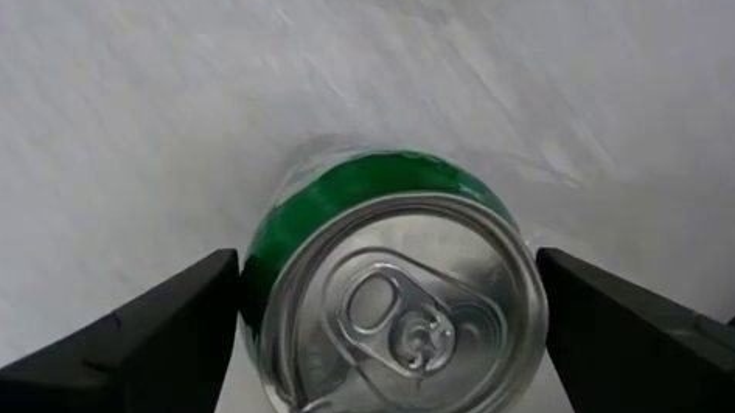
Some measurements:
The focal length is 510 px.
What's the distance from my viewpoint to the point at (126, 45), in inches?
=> 7.5 in or so.
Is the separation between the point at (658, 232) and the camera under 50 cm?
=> yep
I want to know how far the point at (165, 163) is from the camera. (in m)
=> Approximately 0.202 m.
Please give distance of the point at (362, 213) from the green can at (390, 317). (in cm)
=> Looks like 2.1 cm.
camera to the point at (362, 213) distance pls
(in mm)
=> Looks like 95 mm.
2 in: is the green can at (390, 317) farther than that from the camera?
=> yep
